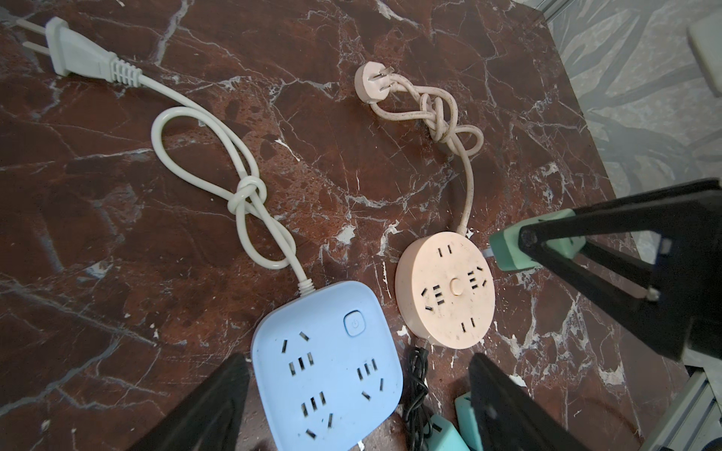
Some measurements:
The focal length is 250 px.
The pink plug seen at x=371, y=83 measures 3.3 cm across.
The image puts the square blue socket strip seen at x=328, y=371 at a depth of 17.5 cm.
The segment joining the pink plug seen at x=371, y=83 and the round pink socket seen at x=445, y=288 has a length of 20.2 cm.
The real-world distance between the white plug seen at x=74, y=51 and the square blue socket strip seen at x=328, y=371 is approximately 26.1 cm.
